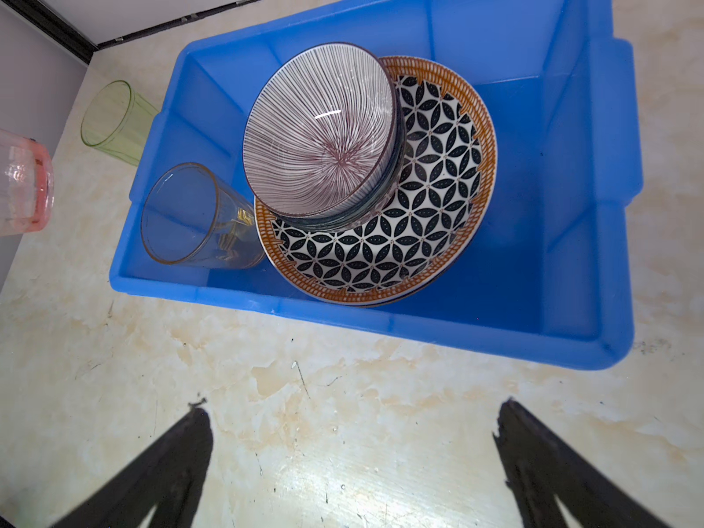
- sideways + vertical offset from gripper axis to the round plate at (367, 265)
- The sideways and vertical offset from the gripper's axis to the round plate at (367, 265) is 1.4cm to the right and 3.3cm down.
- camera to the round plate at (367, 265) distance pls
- That's 24.5cm.
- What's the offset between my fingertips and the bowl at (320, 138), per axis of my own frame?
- Move the gripper 2.4cm to the left, 5.6cm up and 19.0cm forward.
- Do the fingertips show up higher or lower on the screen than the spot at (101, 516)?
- The fingertips are higher in the photo.
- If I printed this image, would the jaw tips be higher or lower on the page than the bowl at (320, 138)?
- In the image, the jaw tips appear lower than the bowl at (320, 138).
